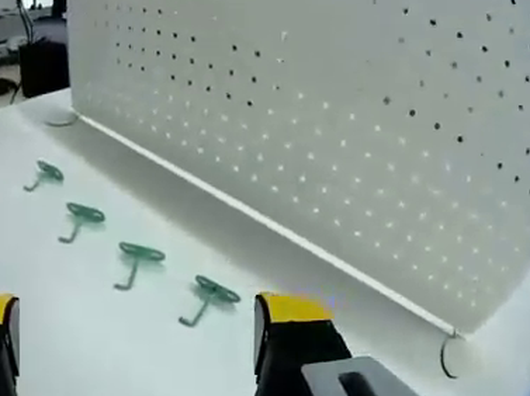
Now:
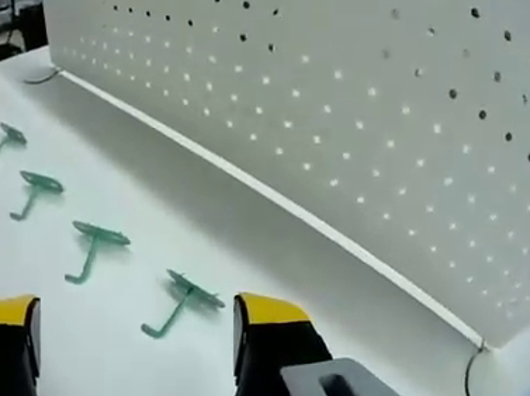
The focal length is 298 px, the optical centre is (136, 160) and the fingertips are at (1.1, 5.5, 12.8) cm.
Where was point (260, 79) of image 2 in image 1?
[262, 135]
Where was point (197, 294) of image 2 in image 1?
[219, 292]
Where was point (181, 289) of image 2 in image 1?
[206, 291]
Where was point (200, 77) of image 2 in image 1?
[213, 132]
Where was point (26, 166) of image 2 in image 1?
[68, 198]
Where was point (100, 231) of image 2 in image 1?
[144, 250]
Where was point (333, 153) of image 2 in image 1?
[328, 194]
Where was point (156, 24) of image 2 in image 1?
[176, 85]
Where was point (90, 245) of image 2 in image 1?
[133, 261]
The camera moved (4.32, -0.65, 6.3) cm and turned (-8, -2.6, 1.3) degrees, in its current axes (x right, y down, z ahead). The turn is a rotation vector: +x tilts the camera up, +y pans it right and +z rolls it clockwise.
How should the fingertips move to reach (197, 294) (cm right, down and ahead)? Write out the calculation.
Match in image 1: (219, 292)
Lens distortion: too large to triangulate
Depth by eye ≈ 17.4 cm
Right of the camera ≈ 3.9 cm
Down from the camera ≈ 8.6 cm
From the fingertips = (right, down, depth) - fingertips = (3.9, 8.6, 17.4) - (1.1, 5.5, 12.8) = (2.8, 3.1, 4.6) cm
Would the fingertips close on that exact spot? no
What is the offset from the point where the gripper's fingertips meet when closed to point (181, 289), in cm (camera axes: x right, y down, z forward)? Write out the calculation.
Match in image 1: (206, 291)
Lens distortion: too large to triangulate
Depth by eye ≈ 18.5 cm
Right of the camera ≈ 3.0 cm
Down from the camera ≈ 8.7 cm
From the fingertips = (right, down, depth) - fingertips = (3.0, 8.7, 18.5) - (1.1, 5.5, 12.8) = (1.9, 3.2, 5.7) cm
Would the fingertips close on that exact spot? no
